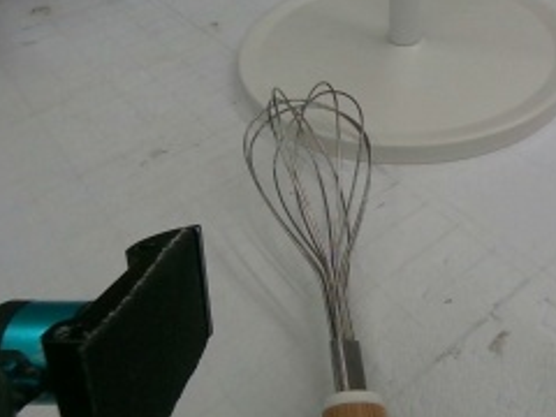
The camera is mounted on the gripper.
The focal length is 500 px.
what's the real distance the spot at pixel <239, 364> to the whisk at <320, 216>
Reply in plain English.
Straight-line distance, the spot at pixel <239, 364> to the whisk at <320, 216>: 7.8 cm.
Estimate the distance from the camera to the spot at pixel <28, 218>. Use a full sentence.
Along the camera's viewing axis, the spot at pixel <28, 218> is 26.5 cm out.
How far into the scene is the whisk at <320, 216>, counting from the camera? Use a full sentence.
The whisk at <320, 216> has a depth from the camera of 22.9 cm.
